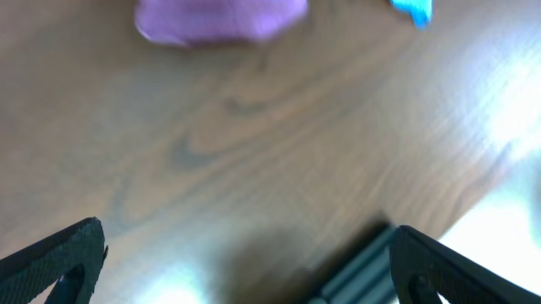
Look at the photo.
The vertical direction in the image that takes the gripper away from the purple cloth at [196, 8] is down.
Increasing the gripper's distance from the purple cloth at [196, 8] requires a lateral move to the right.
